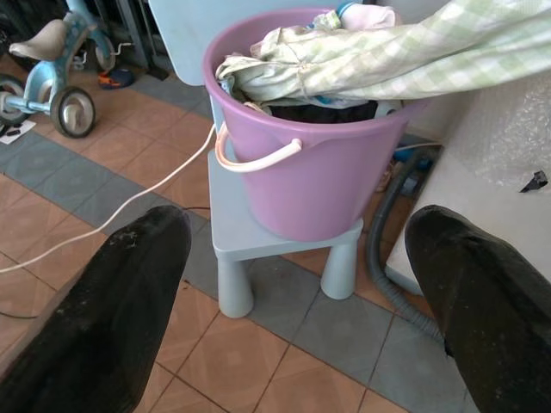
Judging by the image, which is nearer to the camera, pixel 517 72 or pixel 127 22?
pixel 517 72

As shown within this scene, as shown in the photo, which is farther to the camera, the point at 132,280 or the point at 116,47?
the point at 116,47

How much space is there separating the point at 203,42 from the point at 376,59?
0.373 meters

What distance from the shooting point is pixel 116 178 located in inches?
44.38

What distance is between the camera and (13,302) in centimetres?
89.1

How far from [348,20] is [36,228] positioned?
1.021 meters

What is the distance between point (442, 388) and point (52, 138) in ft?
4.667

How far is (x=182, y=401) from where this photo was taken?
0.766m

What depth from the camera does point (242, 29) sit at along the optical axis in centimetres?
53.7

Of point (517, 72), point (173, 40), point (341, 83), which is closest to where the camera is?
point (517, 72)

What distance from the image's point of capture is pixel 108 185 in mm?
1111

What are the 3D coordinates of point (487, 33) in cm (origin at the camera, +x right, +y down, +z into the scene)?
(16.5, -13.6, 27.2)

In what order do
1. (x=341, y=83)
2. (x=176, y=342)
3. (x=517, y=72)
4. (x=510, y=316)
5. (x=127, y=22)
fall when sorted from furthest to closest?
(x=127, y=22) > (x=176, y=342) > (x=341, y=83) > (x=517, y=72) > (x=510, y=316)

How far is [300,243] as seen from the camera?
64.7 centimetres

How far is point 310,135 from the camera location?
0.366 metres

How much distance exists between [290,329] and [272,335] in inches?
1.84

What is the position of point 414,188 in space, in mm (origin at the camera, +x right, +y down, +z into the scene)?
(423, -56, 1077)

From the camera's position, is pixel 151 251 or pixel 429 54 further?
pixel 429 54

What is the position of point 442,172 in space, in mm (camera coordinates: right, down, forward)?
(268, -55, 565)

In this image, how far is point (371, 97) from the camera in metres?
0.385

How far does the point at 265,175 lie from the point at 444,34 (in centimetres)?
26.9

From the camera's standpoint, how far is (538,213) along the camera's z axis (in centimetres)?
46.9

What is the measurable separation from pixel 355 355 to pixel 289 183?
1.784ft
